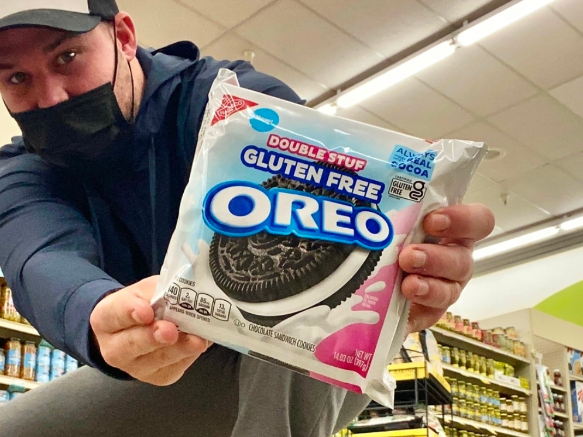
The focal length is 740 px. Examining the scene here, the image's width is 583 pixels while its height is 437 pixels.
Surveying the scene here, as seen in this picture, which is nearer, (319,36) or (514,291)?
(319,36)

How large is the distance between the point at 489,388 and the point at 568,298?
368cm

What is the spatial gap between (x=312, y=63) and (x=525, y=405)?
3403mm

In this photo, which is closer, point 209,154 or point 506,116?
point 209,154

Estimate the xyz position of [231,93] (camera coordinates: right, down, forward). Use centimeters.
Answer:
(-8, -16, 94)

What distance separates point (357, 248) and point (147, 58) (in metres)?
0.65

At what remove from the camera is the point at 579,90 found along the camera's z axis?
6.35 metres

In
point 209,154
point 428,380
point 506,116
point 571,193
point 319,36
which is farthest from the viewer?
point 571,193

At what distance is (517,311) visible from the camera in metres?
6.97

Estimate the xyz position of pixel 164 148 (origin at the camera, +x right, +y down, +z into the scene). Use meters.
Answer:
(-0.22, -0.12, 1.24)

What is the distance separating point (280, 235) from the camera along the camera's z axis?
88 cm

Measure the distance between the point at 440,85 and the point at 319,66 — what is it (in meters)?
1.05

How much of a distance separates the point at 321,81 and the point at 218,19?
1.15 meters

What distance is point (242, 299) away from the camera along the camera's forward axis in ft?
2.81

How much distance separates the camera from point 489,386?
6096 millimetres

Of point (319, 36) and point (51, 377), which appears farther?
point (319, 36)

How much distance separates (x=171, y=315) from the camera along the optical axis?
84 centimetres

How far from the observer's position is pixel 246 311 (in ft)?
2.80

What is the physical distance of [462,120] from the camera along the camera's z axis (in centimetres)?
672

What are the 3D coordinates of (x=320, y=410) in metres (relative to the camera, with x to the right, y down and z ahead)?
(0.04, 0.26, 1.00)

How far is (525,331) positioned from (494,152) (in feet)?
5.51

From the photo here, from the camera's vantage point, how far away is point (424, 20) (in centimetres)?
546

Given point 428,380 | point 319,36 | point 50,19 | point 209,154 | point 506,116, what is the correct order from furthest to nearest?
point 506,116 → point 319,36 → point 428,380 → point 50,19 → point 209,154
